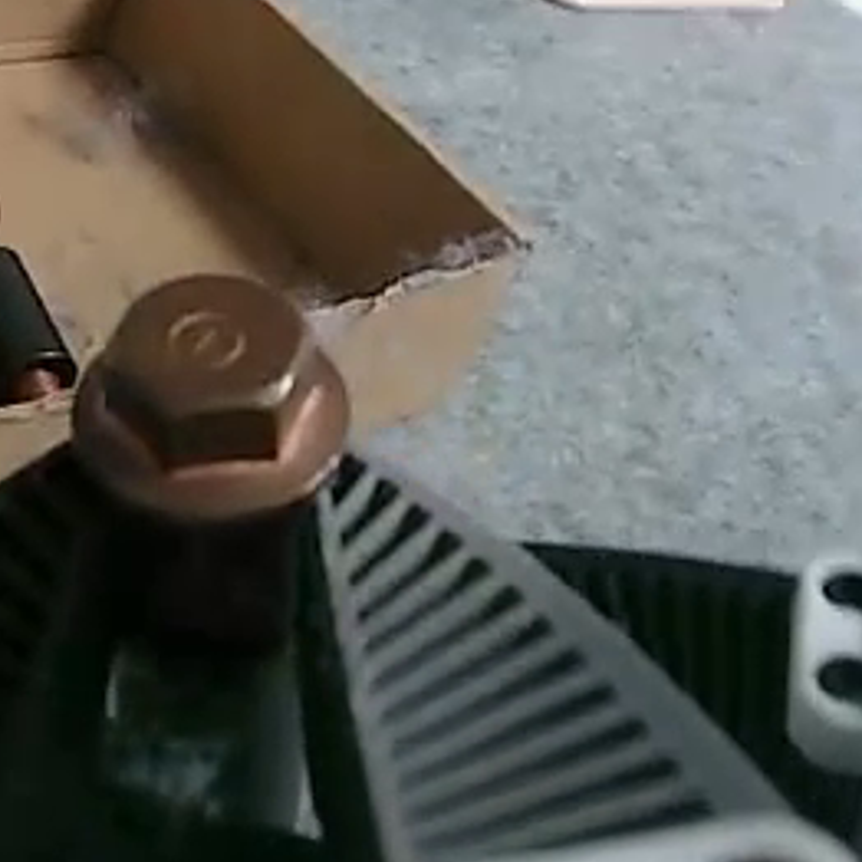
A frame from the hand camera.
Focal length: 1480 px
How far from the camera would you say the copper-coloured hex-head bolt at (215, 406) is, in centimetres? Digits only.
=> 11.3
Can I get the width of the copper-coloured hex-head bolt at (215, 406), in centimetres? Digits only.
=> 2.2
